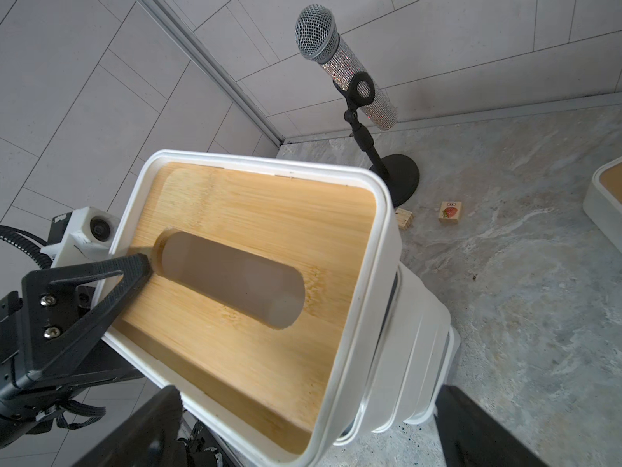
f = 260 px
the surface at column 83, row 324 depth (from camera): 0.17 m
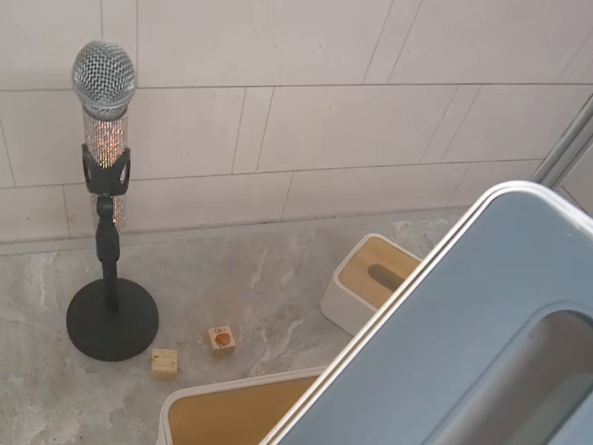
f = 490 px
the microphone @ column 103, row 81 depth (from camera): 0.38 m
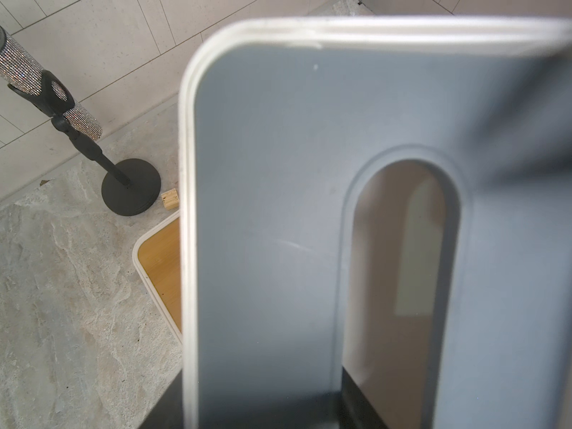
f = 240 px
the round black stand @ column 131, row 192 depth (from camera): 0.43 m
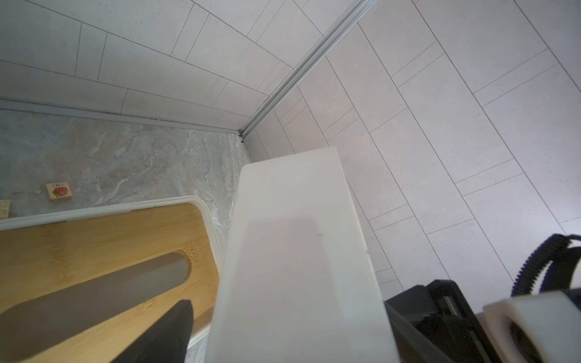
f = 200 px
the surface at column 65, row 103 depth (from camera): 0.46 m
